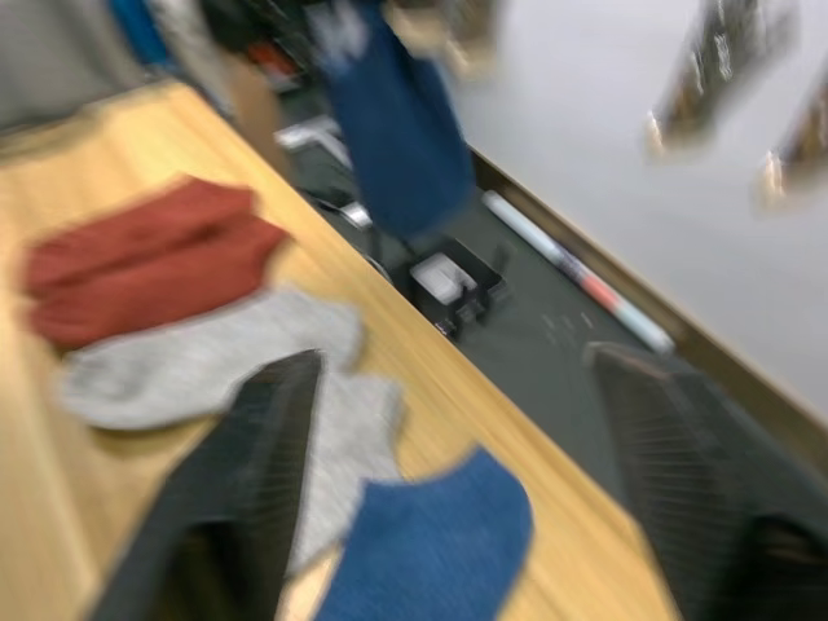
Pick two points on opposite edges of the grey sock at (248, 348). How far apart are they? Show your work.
Physical size: about 20.4 cm
Edge pixels: (66, 405), (358, 314)
Size in the image = sqrt((358 - 66)^2 + (405 - 314)^2) = 306 px
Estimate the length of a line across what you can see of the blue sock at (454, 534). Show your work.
Physical size: about 10.3 cm
Edge pixels: (349, 534), (531, 534)
Size in the image = 531 - 349 = 182 px
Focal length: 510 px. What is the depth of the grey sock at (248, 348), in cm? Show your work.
Distance = focal length * physical size / size in the image = 510 * 20.4 / 306 = 34.0 cm
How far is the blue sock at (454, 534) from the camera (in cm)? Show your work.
Distance = focal length * physical size / size in the image = 510 * 10.3 / 182 = 28.9 cm
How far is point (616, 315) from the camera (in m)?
1.198
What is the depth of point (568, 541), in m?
0.289
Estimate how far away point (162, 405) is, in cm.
33.2
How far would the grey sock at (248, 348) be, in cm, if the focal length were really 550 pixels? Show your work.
Distance = focal length * physical size / size in the image = 550 * 20.4 / 306 = 36.7 cm
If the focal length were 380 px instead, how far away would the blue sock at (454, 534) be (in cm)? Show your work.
Distance = focal length * physical size / size in the image = 380 * 10.3 / 182 = 21.5 cm
